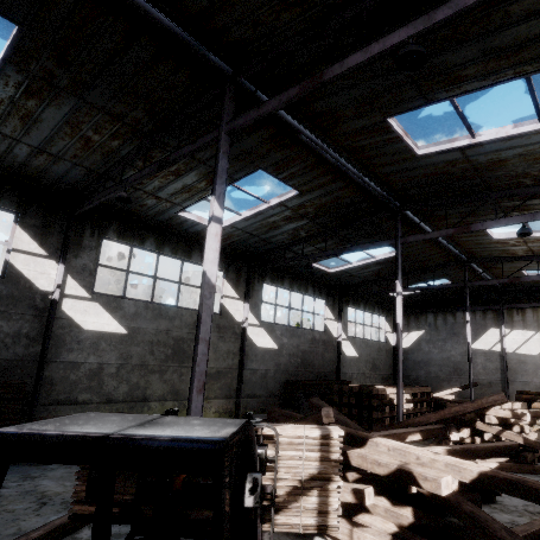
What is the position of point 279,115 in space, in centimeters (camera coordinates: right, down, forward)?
(28, -370, 926)

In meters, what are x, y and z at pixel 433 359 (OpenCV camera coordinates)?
(12.13, 6.57, 26.67)

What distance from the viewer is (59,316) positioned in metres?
12.9

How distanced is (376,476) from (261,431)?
3.80 metres

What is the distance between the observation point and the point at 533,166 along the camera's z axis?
31.7 feet

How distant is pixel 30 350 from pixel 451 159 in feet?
44.3

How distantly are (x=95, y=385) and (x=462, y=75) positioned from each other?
44.9 feet

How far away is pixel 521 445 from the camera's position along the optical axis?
36.6 ft

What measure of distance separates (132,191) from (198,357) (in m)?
8.28

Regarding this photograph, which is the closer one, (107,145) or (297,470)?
(297,470)

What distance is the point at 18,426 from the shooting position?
1.86m

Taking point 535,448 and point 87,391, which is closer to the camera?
point 535,448

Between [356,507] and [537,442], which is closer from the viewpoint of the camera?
[356,507]

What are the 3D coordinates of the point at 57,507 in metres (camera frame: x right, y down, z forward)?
(-3.82, 4.34, 7.25)

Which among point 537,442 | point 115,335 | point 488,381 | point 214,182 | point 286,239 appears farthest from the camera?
point 488,381

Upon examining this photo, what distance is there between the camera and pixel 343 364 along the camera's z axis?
78.2 ft

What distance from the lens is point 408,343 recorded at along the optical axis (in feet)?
92.8

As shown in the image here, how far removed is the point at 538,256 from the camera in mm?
16783

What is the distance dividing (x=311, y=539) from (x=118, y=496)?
3.66 m

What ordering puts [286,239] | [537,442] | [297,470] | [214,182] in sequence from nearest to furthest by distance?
[297,470]
[214,182]
[537,442]
[286,239]

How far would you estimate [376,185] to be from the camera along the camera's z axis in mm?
12493

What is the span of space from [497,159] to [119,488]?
1080 centimetres

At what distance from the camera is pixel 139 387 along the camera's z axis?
47.1 feet
